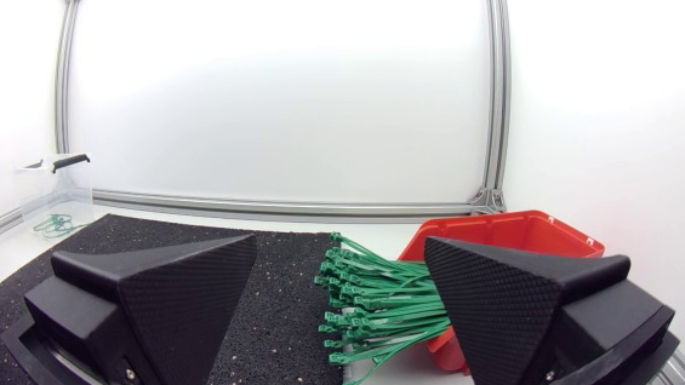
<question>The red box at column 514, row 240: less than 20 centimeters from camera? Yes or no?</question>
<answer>no</answer>
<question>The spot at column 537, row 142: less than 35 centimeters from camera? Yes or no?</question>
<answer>no</answer>
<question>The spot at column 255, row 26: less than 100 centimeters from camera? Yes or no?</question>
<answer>yes</answer>
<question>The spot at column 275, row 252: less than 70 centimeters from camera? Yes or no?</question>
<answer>yes</answer>
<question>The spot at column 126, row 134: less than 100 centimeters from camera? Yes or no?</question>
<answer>yes</answer>
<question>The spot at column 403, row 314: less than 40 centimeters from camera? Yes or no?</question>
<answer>yes</answer>
